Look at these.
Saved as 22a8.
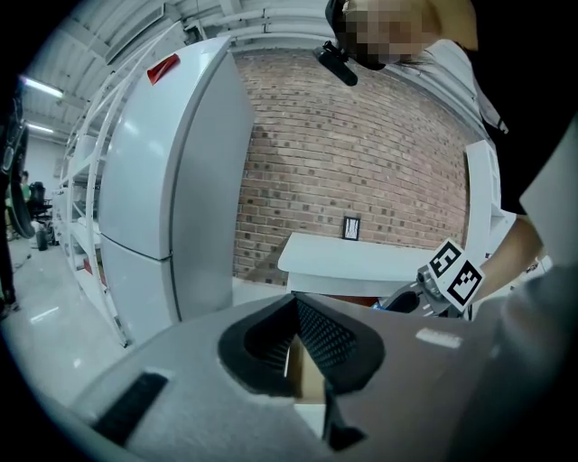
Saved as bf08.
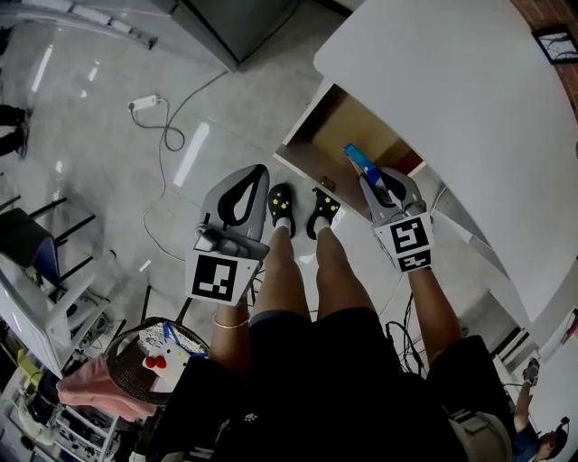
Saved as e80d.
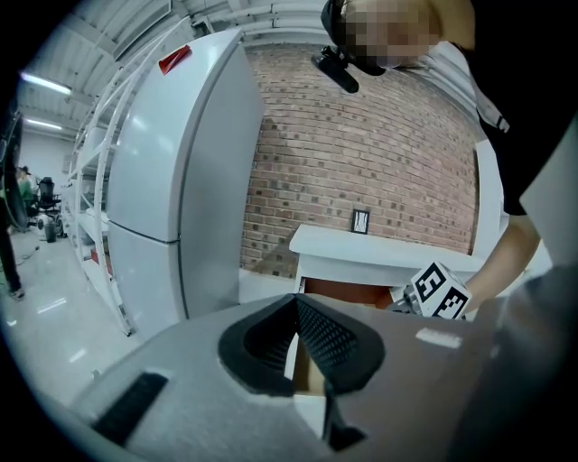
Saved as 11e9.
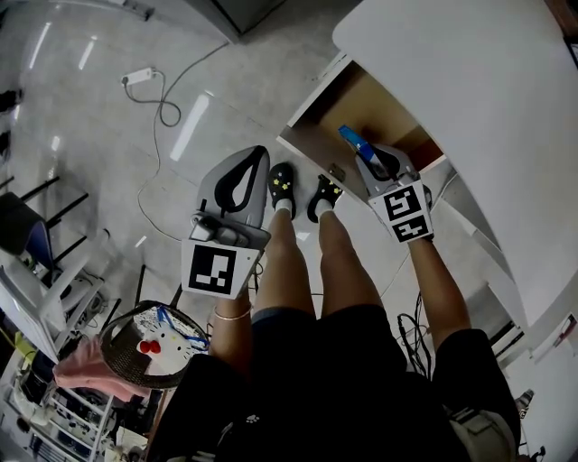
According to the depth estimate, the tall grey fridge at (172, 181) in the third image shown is 272 mm from the camera.
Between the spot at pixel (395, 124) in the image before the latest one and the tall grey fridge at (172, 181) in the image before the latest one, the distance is 1365 mm.
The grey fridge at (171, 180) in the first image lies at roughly 285 mm from the camera.
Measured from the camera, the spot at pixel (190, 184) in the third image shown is 348 mm away.
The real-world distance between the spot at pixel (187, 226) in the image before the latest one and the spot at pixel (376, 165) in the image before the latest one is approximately 1077 mm.
